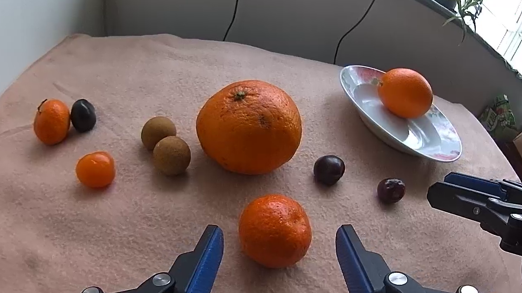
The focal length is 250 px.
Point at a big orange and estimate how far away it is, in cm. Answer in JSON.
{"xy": [249, 126], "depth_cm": 14.7}
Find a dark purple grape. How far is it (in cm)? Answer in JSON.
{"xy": [329, 167], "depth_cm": 18.7}
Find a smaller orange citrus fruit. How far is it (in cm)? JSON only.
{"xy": [405, 92], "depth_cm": 26.8}
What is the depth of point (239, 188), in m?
0.169
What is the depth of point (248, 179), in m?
0.177
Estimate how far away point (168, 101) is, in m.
0.212
